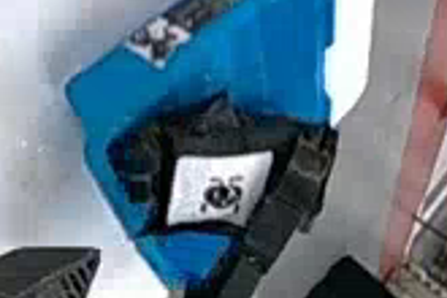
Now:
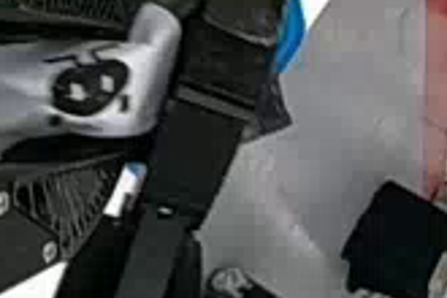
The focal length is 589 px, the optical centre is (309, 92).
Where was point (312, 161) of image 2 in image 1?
hidden
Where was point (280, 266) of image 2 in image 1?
out of view
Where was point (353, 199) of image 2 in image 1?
[310, 268]
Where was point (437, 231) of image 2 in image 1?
out of view
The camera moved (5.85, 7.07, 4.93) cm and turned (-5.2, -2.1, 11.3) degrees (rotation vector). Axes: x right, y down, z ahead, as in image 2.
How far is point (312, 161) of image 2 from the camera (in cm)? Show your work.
In image 1: hidden, so can't triangulate
Depth ~ 336.7 cm
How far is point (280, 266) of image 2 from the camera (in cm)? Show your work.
In image 1: out of view, so can't triangulate
Depth ~ 359.5 cm
